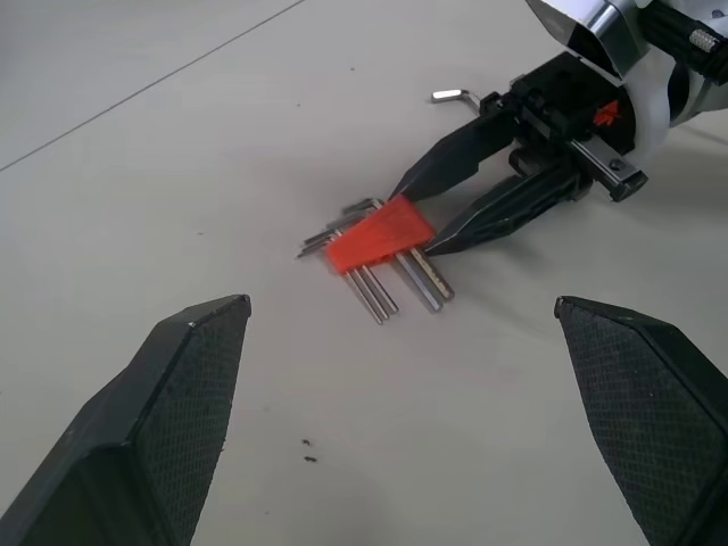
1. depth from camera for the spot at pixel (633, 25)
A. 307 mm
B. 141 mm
B
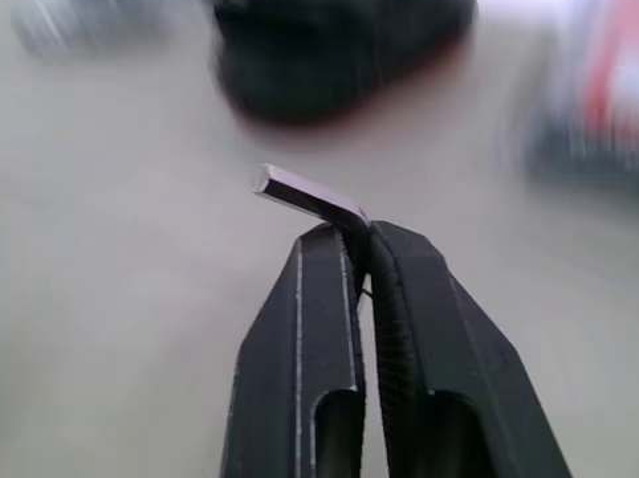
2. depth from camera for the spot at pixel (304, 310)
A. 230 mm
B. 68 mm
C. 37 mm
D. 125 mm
B
